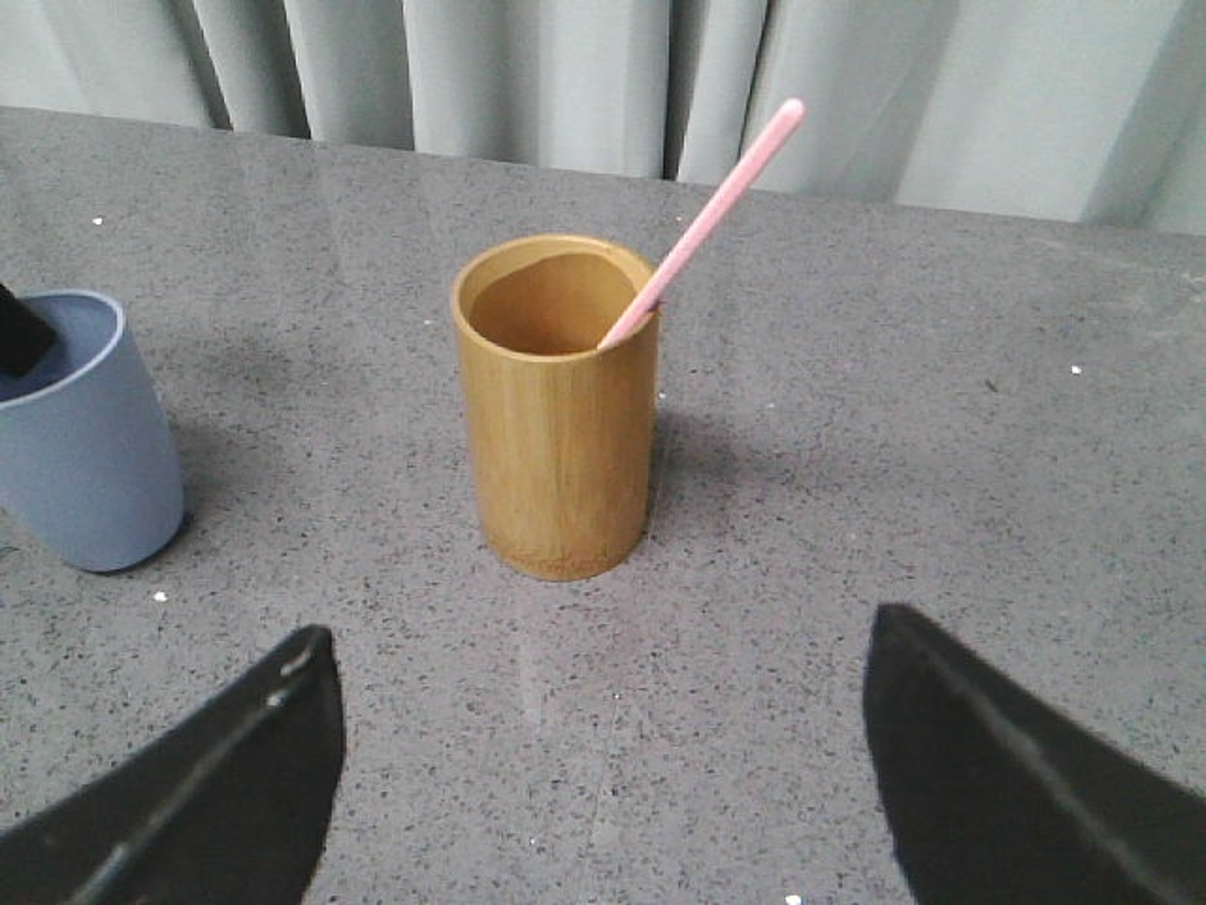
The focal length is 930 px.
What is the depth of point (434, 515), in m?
0.439
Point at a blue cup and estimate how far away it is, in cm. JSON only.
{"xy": [89, 466], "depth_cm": 35.4}
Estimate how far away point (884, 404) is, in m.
0.503
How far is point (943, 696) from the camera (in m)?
0.093
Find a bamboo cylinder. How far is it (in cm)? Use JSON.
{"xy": [558, 413], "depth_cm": 33.7}
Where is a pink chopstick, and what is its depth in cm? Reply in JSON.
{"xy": [784, 121], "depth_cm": 28.0}
